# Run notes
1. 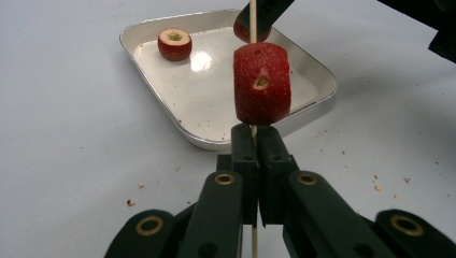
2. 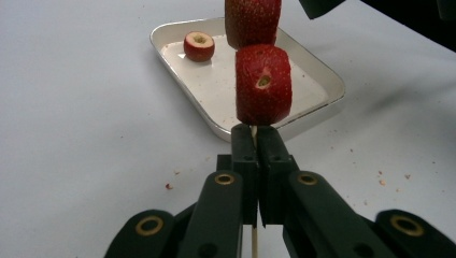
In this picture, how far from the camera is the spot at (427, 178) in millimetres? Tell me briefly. About 193 millimetres.
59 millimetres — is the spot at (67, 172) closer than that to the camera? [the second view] no
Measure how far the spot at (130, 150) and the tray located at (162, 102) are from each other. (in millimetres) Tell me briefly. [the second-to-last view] About 36 millimetres apart.
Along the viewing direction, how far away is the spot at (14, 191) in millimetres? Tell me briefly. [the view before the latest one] Depth: 120 millimetres.
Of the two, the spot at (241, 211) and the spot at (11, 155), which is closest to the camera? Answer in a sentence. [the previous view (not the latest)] The closer one is the spot at (241, 211).
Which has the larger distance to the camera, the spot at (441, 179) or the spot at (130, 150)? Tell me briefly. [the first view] The spot at (441, 179), by depth.
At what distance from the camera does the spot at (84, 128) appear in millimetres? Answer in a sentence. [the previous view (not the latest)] The depth is 151 millimetres.
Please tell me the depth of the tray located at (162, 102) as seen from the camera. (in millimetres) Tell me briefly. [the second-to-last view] Approximately 151 millimetres.
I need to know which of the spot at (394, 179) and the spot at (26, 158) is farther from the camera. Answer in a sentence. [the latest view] The spot at (394, 179) is more distant.
